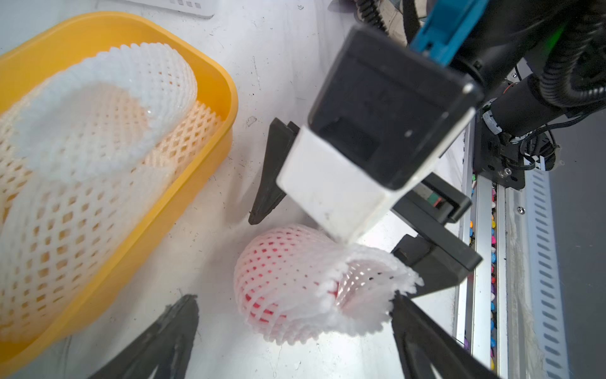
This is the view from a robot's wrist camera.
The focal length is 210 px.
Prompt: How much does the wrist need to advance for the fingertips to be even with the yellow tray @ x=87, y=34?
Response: That'd be 6.4 inches.

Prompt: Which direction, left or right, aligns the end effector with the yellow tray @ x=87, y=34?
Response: Looks like left.

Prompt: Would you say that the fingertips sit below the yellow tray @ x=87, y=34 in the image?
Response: Yes.

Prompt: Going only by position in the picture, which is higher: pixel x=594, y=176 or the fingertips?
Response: In the picture, pixel x=594, y=176 appears higher than the fingertips.

